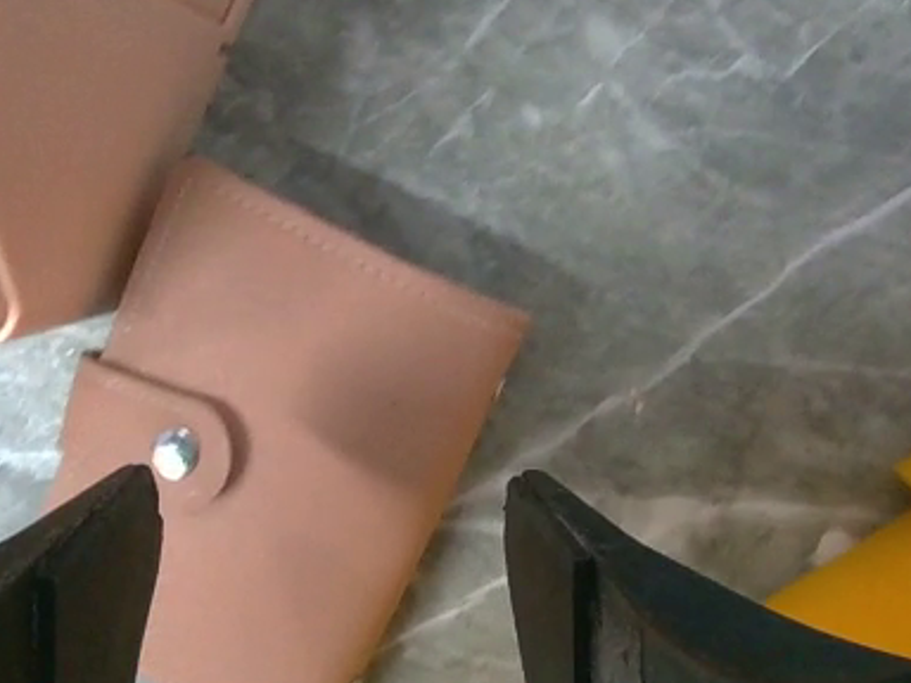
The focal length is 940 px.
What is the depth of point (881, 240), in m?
0.173
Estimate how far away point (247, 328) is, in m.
0.179
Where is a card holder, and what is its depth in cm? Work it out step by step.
Location: (304, 383)
Endpoints: (76, 375), (426, 545)
Apparent size = sqrt((426 - 76)**2 + (545 - 375)**2) = 389 px
Physical size ~ 7.8 cm
Distance = focal length * physical size / apparent size = 940 * 7.8 / 389 = 18.8 cm
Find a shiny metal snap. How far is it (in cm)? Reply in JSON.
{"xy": [176, 449], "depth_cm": 18.1}
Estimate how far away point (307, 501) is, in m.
0.183
